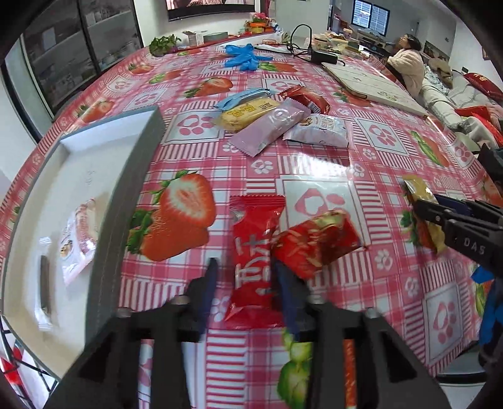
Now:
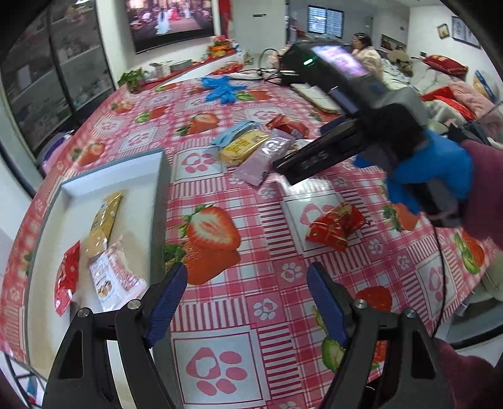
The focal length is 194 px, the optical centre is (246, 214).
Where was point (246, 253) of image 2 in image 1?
[218, 234]
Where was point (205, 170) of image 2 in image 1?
[200, 133]
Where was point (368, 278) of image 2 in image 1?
[364, 299]
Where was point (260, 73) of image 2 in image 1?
[290, 48]
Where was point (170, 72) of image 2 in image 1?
[203, 42]
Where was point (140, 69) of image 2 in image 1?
[172, 36]
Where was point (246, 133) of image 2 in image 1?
[256, 99]
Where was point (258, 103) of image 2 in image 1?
[281, 74]
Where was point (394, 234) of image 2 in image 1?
[409, 248]
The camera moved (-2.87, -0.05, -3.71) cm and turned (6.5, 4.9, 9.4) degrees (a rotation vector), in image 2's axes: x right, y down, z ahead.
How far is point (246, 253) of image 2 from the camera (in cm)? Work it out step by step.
In image 1: (218, 234)
Lens distortion: small
Without the rotation = (218, 234) rotated by (-6.5, -4.9, -9.4) degrees = (206, 263)
Disparity in x = 206 − 246 = -40 px
Pixels from centre = 206 − 246 = -40 px
Depth = (focal length × move right − pixels from centre × move ahead) / disparity = (194 × (-2.87) − (-40) × (-3.71)) / (-40) = (-556.78 − 148.4) / (-40) = -705.18 / (-40) = 17.6 cm
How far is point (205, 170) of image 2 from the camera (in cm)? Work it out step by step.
In image 1: (200, 133)
Lens distortion: too large to triangulate
Depth by eye ≈ 24.1 cm
